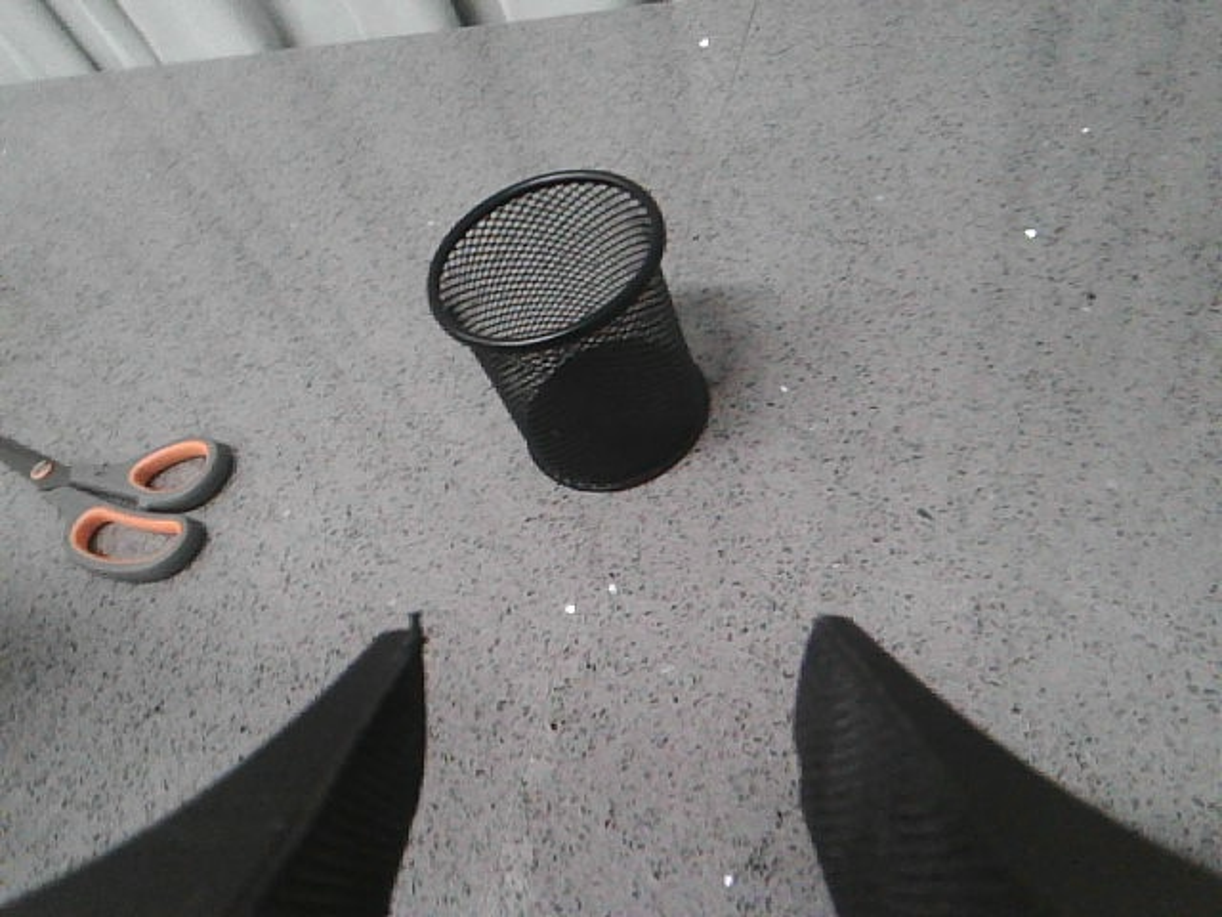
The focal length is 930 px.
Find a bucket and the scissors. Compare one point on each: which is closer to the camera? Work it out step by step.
Bucket: at (575, 335), depth ≈ 30.4 cm
Scissors: at (134, 505), depth ≈ 45.5 cm
Comparison: 30.4 < 45.5
Closer to the camera: bucket
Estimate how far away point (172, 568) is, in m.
0.418
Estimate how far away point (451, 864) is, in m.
0.311
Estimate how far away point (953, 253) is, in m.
0.404
